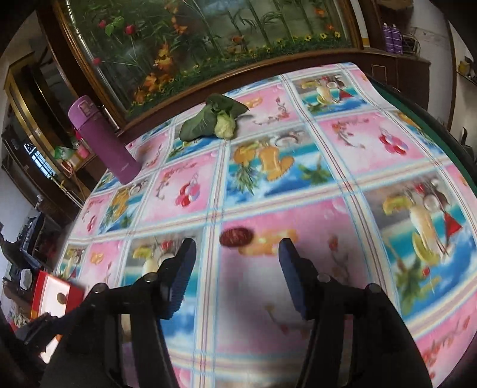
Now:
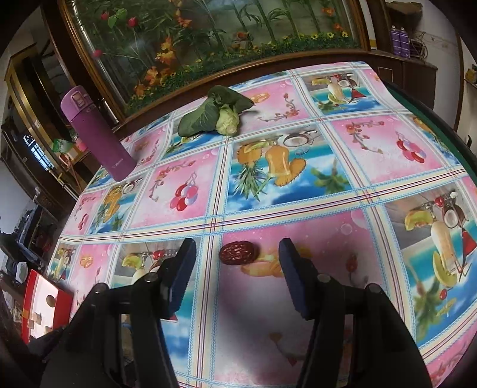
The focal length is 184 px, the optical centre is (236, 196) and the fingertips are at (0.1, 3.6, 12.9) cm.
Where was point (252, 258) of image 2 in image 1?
[247, 241]
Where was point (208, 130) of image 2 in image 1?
[207, 135]
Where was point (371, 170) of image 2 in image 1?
[353, 163]
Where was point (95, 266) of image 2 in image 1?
[106, 262]
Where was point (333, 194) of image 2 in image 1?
[317, 185]
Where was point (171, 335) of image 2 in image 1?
[178, 314]
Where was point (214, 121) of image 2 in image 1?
[212, 126]
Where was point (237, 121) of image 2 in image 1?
[233, 125]
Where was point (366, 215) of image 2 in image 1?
[346, 202]
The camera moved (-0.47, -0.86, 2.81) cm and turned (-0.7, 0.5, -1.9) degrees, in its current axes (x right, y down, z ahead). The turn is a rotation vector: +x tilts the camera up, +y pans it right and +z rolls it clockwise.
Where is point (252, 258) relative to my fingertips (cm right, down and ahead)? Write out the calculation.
Same point in image 1: (247, 241)
Lens distortion: too large to triangulate
Depth by eye ≈ 13.1 cm
Right of the camera ≈ 1.2 cm
Down from the camera ≈ 4.6 cm
From the fingertips = (right, down, depth) − fingertips = (1.2, 4.6, 13.1) − (0.1, 3.6, 12.9) = (1.1, 1.0, 0.2) cm
If I closed now, would that point be between the fingertips? yes
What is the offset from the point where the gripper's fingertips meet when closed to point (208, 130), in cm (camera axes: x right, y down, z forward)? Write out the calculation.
Same point in image 1: (207, 135)
Lens distortion: small
Corrected for the turn = (207, 135) rotated by (0.7, -0.5, 1.9) degrees = (207, 131)
Shift in x = 207 − 208 = -1 px, too small to triangulate
Depth by eye ≈ 29.5 cm
Right of the camera ≈ -4.8 cm
Down from the camera ≈ -11.2 cm
From the fingertips = (right, down, depth) − fingertips = (-4.8, -11.2, 29.5) − (0.1, 3.6, 12.9) = (-4.9, -14.8, 16.6) cm
If I closed now, would that point be between the fingertips? no
